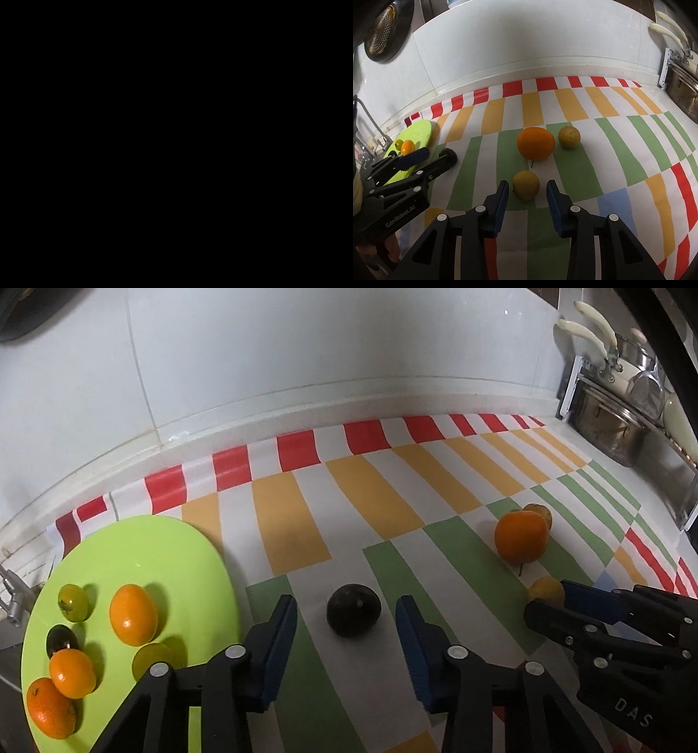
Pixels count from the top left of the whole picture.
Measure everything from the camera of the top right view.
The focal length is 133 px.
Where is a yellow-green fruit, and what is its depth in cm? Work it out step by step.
Location: (569, 137)
Edge pixels: (569, 125), (569, 149)
Apparent span = 149 - 125 = 24 px
Real span ≈ 2.7 cm
Depth = focal length * real span / apparent span = 133 * 2.7 / 24 = 15.0 cm
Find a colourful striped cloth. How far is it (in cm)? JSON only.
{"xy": [612, 151], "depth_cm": 14.4}
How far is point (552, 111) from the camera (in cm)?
21.0
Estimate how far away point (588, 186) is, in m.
0.123
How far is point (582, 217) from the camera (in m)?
0.064
